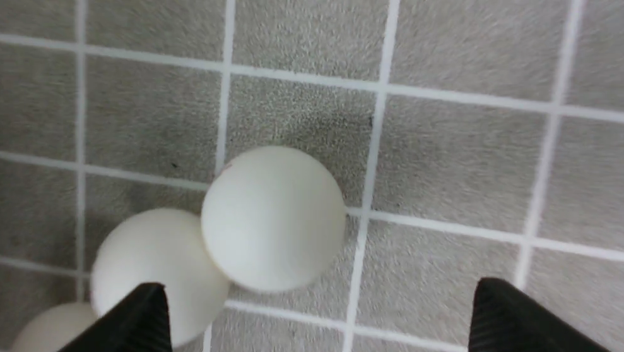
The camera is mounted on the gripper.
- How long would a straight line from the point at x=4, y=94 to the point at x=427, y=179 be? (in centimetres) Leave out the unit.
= 14
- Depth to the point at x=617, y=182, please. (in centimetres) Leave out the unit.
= 16
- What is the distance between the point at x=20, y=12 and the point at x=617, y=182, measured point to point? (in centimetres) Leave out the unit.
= 19
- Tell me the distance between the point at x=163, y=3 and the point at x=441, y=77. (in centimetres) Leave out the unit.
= 9
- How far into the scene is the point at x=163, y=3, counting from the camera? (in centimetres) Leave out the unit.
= 17
